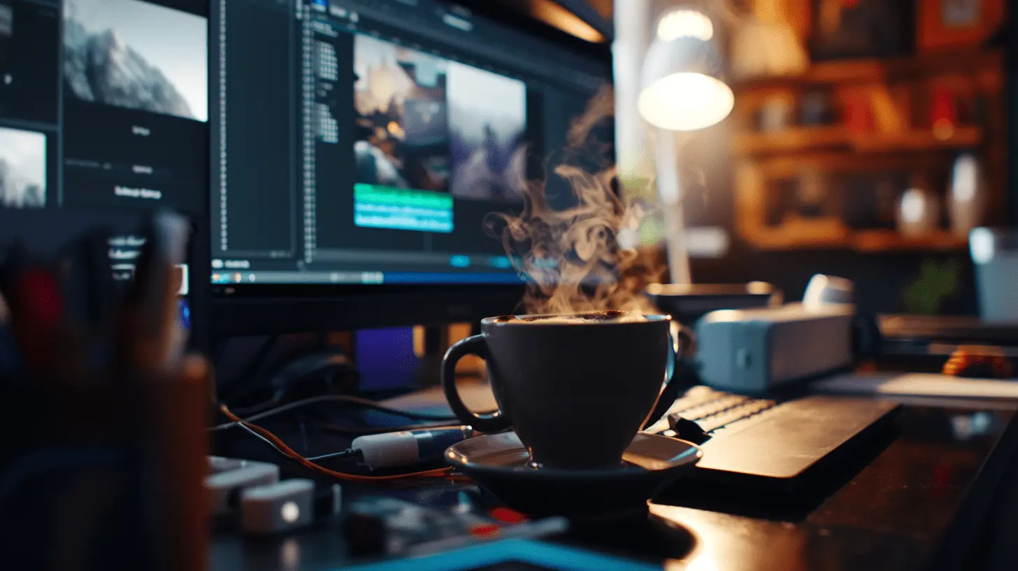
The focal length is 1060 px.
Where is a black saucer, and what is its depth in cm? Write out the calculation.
Location: (574, 485)
Edges: (446, 459), (690, 469)
Size in the image = √((690 − 446)² + (469 − 459)²) = 244 px
Physical size ≈ 13.4 cm
Depth = focal length × physical size ÷ size in the image = 1060 × 13.4 ÷ 244 = 58.2 cm
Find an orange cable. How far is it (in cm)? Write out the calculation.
Location: (327, 470)
Edges: (219, 409), (449, 476)
Size in the image = √((449 − 219)² + (476 − 409)²) = 240 px
Physical size ≈ 15.6 cm
Depth = focal length × physical size ÷ size in the image = 1060 × 15.6 ÷ 240 = 68.9 cm
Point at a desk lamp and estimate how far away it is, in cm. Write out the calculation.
Location: (680, 108)
Edges: (672, 281), (686, 8)
Size in the image = √((686 − 672)² + (281 − 8)²) = 273 px
Physical size ≈ 41.2 cm
Depth = focal length × physical size ÷ size in the image = 1060 × 41.2 ÷ 273 = 160.0 cm
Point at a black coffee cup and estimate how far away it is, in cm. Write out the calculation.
Location: (568, 383)
Edges: (442, 385), (668, 379)
Size in the image = √((668 − 442)² + (385 − 379)²) = 226 px
Physical size ≈ 12.7 cm
Depth = focal length × physical size ÷ size in the image = 1060 × 12.7 ÷ 226 = 59.6 cm
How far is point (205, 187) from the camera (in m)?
0.779
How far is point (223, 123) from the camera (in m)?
0.788
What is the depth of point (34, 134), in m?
0.686
